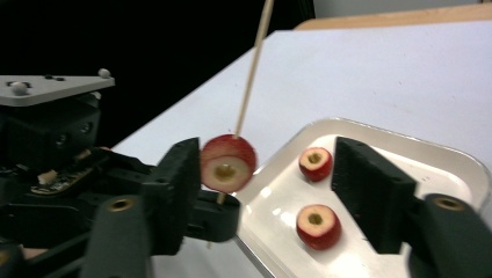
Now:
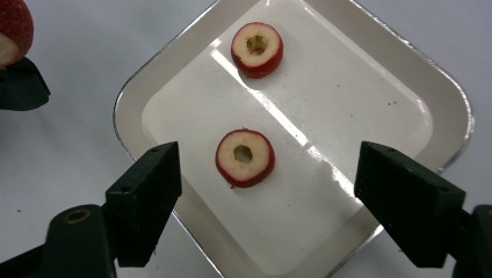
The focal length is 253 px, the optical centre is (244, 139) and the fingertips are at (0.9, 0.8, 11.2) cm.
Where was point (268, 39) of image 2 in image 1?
[321, 154]
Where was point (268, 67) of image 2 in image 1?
[325, 169]
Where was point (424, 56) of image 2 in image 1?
[429, 143]
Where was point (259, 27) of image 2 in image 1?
[314, 149]
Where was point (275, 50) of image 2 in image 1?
[326, 158]
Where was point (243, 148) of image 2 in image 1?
[314, 216]
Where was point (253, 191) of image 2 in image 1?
[329, 256]
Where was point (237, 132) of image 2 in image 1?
[308, 206]
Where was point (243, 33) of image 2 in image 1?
[305, 154]
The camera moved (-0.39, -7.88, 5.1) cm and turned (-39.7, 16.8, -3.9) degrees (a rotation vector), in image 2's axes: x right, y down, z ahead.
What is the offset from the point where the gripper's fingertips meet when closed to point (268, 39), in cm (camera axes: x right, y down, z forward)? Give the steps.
Same point in image 1: (321, 154)
Lens distortion: small
Without the rotation = (321, 154) rotated by (39.7, -16.8, 3.9) degrees = (255, -40)
Shift in y = -40 − 39 = -79 px
Pixels from centre = -40 − 139 = -179 px
Depth = (focal length × move down − pixels from centre × move ahead) ÷ shift = (253 × (-7.88) − (-179) × 5.1) ÷ (-79) = (-1993.64 − (-912.9)) ÷ (-79) = -1080.74 ÷ (-79) = 13.7 cm
Right of the camera = (x − centre x) × depth ÷ focal length = (268 − 244) × 13.7 ÷ 253 = 1.3 cm
Down from the camera = (y − centre y) × depth ÷ focal length = (39 − 139) × 13.7 ÷ 253 = -5.4 cm
Offset = (right, down, depth) − fingertips = (1.3, -5.4, 13.7) − (0.9, 0.8, 11.2) = (0.4, -6.2, 2.5) cm
Is that point where the fingertips would close? no
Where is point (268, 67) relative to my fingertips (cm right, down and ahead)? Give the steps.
Same point in image 1: (325, 169)
Lens distortion: small
Without the rotation = (325, 169) rotated by (39.7, -16.8, 3.9) degrees = (256, -19)
Shift in y = -19 − 67 = -86 px
Pixels from centre = -19 − 139 = -158 px
Depth = (focal length × move down − pixels from centre × move ahead) ÷ shift = (253 × (-7.88) − (-158) × 5.1) ÷ (-86) = (-1993.64 − (-805.8)) ÷ (-86) = -1187.84 ÷ (-86) = 13.8 cm
Right of the camera = (x − centre x) × depth ÷ focal length = (268 − 244) × 13.8 ÷ 253 = 1.3 cm
Down from the camera = (y − centre y) × depth ÷ focal length = (67 − 139) × 13.8 ÷ 253 = -3.9 cm
Offset = (right, down, depth) − fingertips = (1.3, -3.9, 13.8) − (0.9, 0.8, 11.2) = (0.4, -4.7, 2.6) cm
Is that point where the fingertips would close? no
